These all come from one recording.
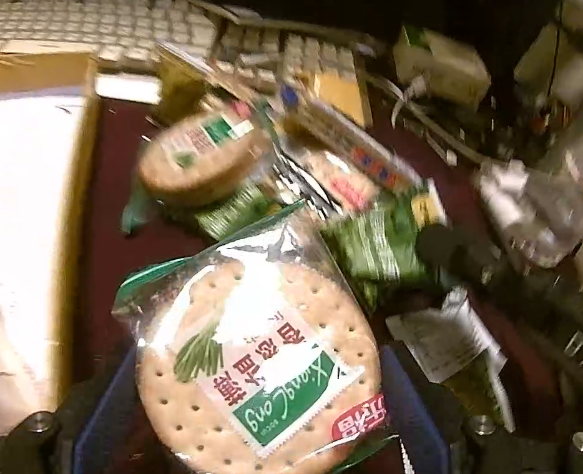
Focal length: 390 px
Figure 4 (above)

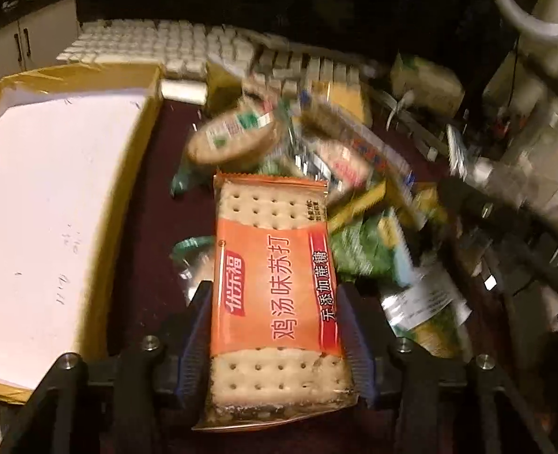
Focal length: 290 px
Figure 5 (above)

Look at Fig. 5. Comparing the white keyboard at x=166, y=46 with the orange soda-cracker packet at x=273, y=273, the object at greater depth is the white keyboard.
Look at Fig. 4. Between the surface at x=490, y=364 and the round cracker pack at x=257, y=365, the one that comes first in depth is the round cracker pack at x=257, y=365.
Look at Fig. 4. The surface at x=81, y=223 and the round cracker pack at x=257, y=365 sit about 0.15m from each other.
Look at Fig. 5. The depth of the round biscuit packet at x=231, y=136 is 0.21m.
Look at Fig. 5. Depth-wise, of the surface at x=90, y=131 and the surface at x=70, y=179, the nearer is the surface at x=70, y=179.
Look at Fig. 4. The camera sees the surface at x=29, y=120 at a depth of 0.23m.
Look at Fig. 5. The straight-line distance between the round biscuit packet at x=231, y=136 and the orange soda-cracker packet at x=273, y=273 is 0.13m.
